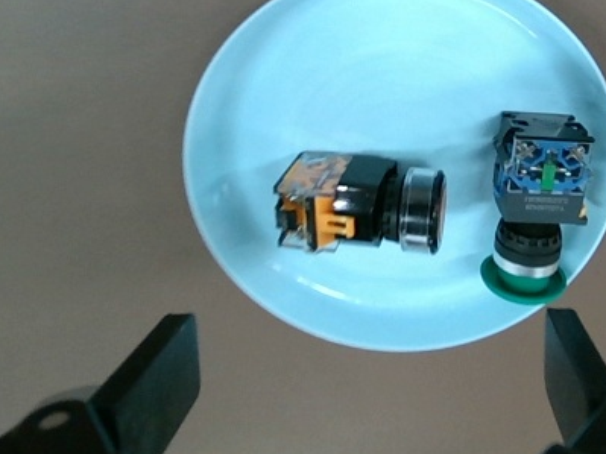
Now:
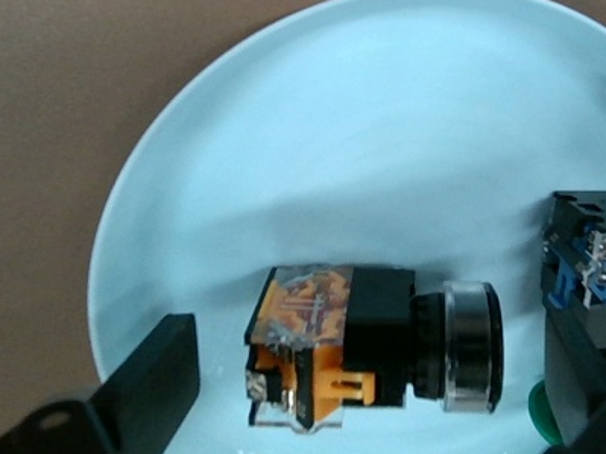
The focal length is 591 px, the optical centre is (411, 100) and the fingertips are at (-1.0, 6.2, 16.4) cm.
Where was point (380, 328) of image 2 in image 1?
[359, 190]
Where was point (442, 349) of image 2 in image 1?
[399, 207]
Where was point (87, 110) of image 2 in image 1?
[181, 43]
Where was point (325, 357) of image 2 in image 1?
[323, 205]
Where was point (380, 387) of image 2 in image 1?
[357, 227]
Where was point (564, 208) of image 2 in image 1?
[503, 123]
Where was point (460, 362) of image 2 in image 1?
[410, 216]
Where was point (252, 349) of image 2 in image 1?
[280, 198]
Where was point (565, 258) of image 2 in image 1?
[502, 158]
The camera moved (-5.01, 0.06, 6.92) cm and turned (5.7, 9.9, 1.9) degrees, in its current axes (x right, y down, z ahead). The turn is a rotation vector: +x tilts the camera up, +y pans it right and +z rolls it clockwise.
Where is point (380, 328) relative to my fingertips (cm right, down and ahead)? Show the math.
Match in image 1: (359, 190)
Lens distortion: small
Without the rotation = (359, 190) rotated by (-5.7, -9.9, -1.9) degrees = (255, 259)
Parallax in x = 255 − 380 = -125 px
Pixels from centre = 255 − 411 = -156 px
Depth = (focal length × move right − pixels from centre × move ahead) ÷ parallax = (591 × (-5.01) − (-156) × 6.92) ÷ (-125) = (-2960.91 − (-1079.52)) ÷ (-125) = -1881.39 ÷ (-125) = 15.1 cm
Right of the camera = (x − centre x) × depth ÷ focal length = (380 − 411) × 15.1 ÷ 591 = -0.8 cm
Down from the camera = (y − centre y) × depth ÷ focal length = (328 − 100) × 15.1 ÷ 591 = 5.8 cm
From the fingertips = (right, down, depth) − fingertips = (-0.8, 5.8, 15.1) − (-1.0, 6.2, 16.4) = (0.2, -0.4, -1.3) cm
Would the fingertips close on that exact spot? yes
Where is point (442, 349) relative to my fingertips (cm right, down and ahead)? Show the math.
Match in image 1: (399, 207)
Lens distortion: small
Without the rotation = (399, 207) rotated by (-5.7, -9.9, -1.9) degrees = (299, 274)
Parallax in x = 299 − 442 = -143 px
Pixels from centre = 299 − 411 = -112 px
Depth = (focal length × move right − pixels from centre × move ahead) ÷ parallax = (591 × (-5.01) − (-112) × 6.92) ÷ (-143) = (-2960.91 − (-775.04)) ÷ (-143) = -2185.87 ÷ (-143) = 15.3 cm
Right of the camera = (x − centre x) × depth ÷ focal length = (442 − 411) × 15.3 ÷ 591 = 0.8 cm
Down from the camera = (y − centre y) × depth ÷ focal length = (349 − 100) × 15.3 ÷ 591 = 6.4 cm
From the fingertips = (right, down, depth) − fingertips = (0.8, 6.4, 15.3) − (-1.0, 6.2, 16.4) = (1.8, 0.2, -1.1) cm
Would the fingertips close on that exact spot? yes
